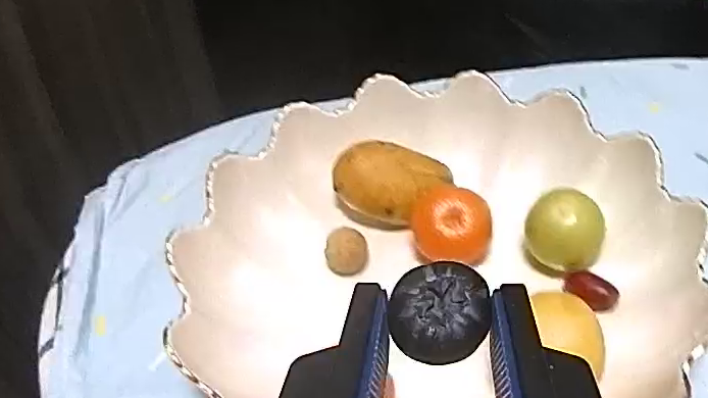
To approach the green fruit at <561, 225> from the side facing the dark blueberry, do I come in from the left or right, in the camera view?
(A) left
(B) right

A

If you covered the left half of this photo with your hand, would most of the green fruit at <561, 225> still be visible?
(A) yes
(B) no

A

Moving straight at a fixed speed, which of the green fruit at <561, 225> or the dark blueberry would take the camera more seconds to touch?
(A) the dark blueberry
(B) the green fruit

B

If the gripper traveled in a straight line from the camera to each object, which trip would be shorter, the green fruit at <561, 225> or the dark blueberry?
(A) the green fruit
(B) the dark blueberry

B

